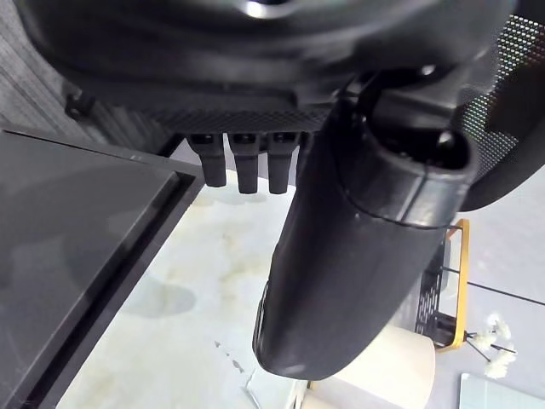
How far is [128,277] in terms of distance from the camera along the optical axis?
0.712 ft

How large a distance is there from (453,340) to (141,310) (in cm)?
53.9

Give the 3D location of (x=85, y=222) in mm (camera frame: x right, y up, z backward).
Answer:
(-197, -7, -254)

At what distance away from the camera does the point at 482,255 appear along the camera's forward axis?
691 millimetres

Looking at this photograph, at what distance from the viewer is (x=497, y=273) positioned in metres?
0.665

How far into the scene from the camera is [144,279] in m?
0.213

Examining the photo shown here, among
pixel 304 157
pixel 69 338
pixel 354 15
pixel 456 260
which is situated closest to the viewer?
pixel 354 15

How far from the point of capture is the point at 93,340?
7.49 inches

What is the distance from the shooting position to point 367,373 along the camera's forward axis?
0.860 ft

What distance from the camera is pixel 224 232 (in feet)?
0.751

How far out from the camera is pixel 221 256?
216 mm

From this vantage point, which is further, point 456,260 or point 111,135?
point 111,135

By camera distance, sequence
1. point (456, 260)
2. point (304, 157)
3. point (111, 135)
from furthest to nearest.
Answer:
point (111, 135) → point (456, 260) → point (304, 157)

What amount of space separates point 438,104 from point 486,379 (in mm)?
726

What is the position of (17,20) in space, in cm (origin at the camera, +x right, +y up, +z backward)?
(-57.2, 41.6, -52.5)

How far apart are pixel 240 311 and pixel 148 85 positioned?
0.170 m

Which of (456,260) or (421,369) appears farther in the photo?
(456,260)

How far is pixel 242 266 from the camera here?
0.209 m

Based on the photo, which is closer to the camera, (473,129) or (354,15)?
(354,15)

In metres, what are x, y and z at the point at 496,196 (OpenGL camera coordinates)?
(0.291, 0.026, -0.357)

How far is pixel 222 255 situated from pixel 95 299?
4.34 inches

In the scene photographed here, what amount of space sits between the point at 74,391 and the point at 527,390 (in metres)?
0.784

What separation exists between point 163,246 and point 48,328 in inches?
4.00
